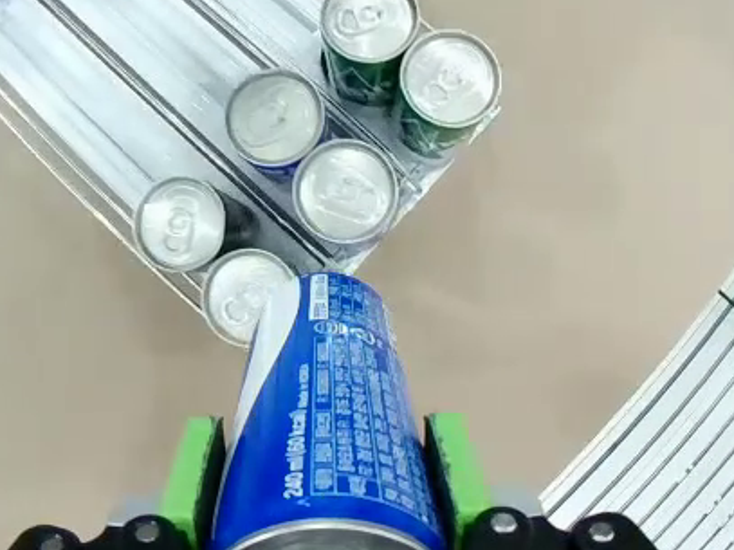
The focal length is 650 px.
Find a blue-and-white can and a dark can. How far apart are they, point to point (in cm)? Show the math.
Blue-and-white can: at (275, 114), depth ~ 32.2 cm
Dark can: at (190, 222), depth ~ 33.8 cm
Offset in the image plane ~ 7.1 cm
Depth offset = 33.8 - 32.2 = 1.6 cm
Straight-line distance = sqrt(offset in the image plane**2 + depth offset**2) = sqrt(7.1**2 + 1.6**2) = 7.3 cm
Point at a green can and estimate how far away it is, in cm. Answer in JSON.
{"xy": [451, 73], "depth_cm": 31.8}
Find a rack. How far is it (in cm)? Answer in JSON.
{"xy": [110, 51], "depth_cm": 47.0}
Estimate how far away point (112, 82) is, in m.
0.47
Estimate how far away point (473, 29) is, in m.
0.46
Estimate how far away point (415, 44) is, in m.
0.32
